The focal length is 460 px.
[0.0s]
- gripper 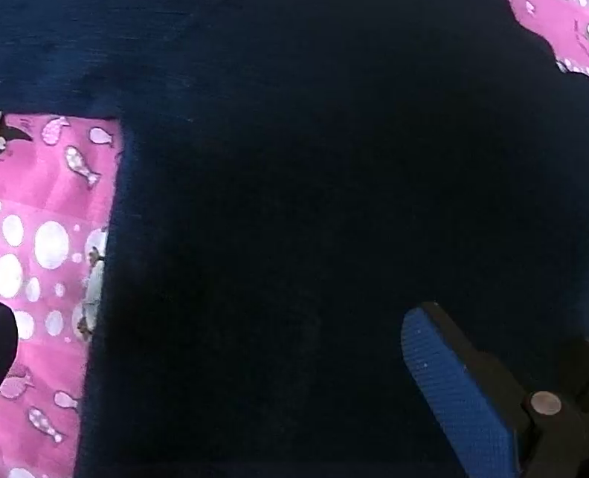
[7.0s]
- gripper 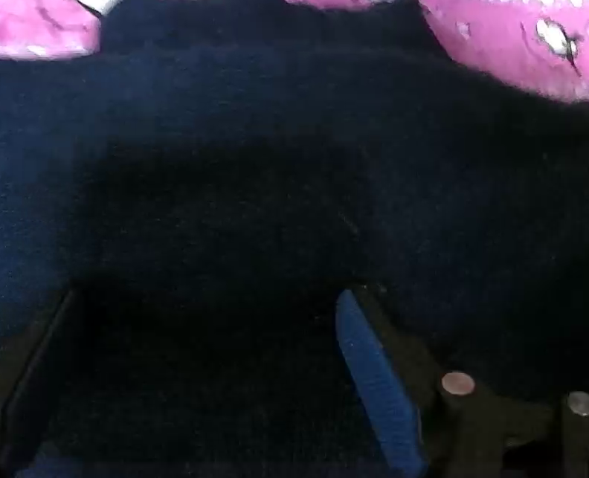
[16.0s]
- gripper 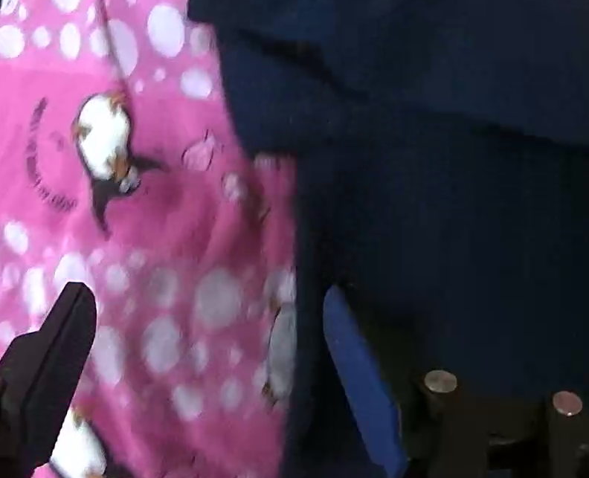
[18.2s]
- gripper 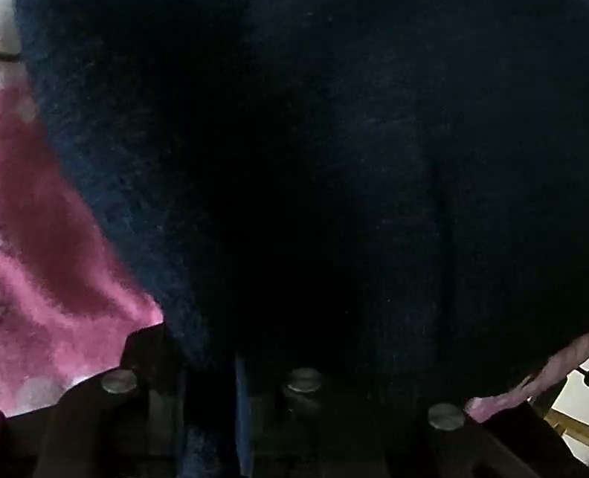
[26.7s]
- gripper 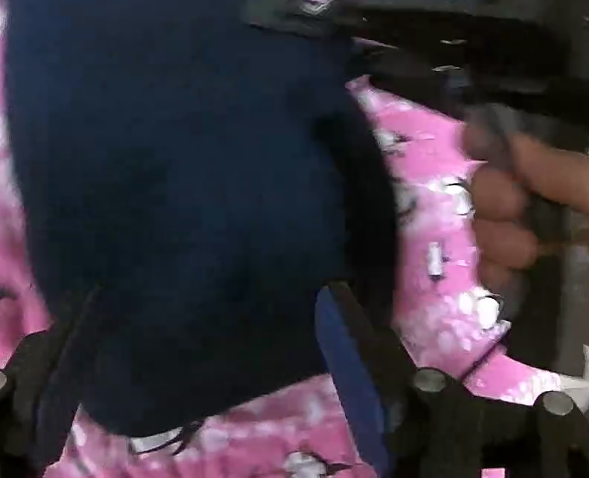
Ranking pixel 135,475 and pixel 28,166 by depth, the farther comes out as pixel 135,475.
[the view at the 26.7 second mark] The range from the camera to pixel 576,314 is 161 mm.
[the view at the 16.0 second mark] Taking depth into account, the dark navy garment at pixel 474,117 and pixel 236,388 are 154 mm apart.
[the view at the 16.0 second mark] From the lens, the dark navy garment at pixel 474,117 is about 191 mm away.
